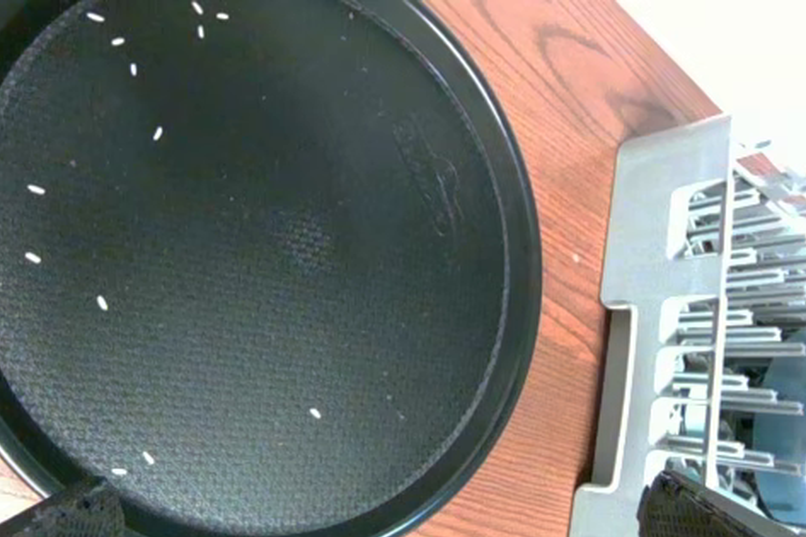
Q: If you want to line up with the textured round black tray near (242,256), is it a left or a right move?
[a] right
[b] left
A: b
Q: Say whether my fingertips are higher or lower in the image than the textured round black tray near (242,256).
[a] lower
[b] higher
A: a
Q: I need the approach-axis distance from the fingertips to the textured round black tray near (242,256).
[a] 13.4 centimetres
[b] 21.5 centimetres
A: b
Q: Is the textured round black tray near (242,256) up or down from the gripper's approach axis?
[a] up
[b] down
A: b
